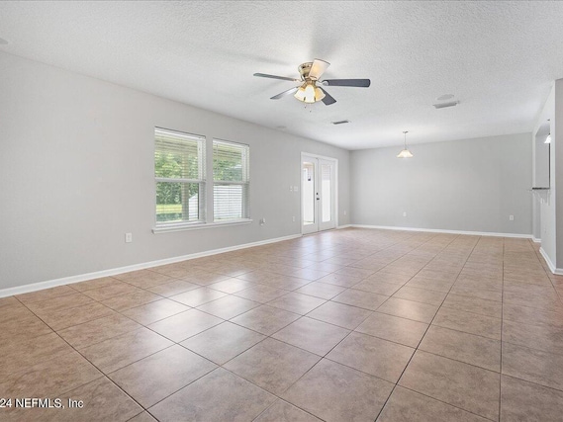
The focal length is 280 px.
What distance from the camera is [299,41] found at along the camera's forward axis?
2.76 m

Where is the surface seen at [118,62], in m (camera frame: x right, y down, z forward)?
(-1.87, -1.71, 3.34)

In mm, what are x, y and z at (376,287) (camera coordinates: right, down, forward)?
(1087, 868, 3207)

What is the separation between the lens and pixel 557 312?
2.39m

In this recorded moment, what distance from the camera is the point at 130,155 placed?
4.11m

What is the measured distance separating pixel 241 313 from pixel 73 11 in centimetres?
293

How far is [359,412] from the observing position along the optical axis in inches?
53.2

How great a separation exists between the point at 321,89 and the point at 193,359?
291 cm

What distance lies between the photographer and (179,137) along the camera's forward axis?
4.83 metres

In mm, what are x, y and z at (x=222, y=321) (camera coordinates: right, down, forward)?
(-495, 931, 2415)

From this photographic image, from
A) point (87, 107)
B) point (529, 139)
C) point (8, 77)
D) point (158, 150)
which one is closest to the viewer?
point (8, 77)

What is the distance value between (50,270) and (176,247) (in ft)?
5.25

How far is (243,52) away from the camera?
120 inches

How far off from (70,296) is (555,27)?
5.40 m

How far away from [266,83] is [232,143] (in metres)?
1.93

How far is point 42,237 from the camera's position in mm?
3380

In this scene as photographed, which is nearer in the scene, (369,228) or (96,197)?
(96,197)

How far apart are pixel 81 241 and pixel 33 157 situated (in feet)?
3.57

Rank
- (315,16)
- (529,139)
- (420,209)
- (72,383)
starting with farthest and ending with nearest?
(420,209) > (529,139) > (315,16) > (72,383)

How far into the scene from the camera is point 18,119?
320 cm

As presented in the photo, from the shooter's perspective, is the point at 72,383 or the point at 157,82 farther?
the point at 157,82

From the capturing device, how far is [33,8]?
7.90 feet
